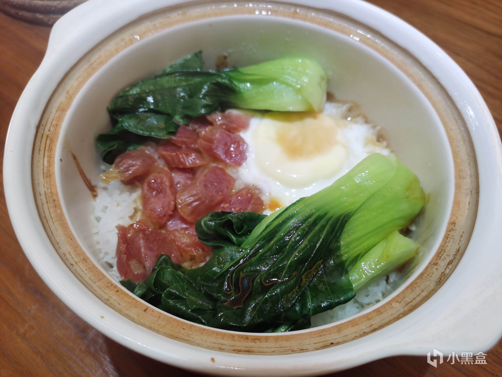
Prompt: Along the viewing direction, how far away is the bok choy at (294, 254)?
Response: 16.1 centimetres

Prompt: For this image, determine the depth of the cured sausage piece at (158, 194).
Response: 19.9 centimetres

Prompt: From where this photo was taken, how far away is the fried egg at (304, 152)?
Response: 21.2 centimetres

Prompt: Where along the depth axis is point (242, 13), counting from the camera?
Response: 20.2 centimetres

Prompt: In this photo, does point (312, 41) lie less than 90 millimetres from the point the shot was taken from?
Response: Nope

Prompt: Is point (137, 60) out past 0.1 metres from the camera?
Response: Yep

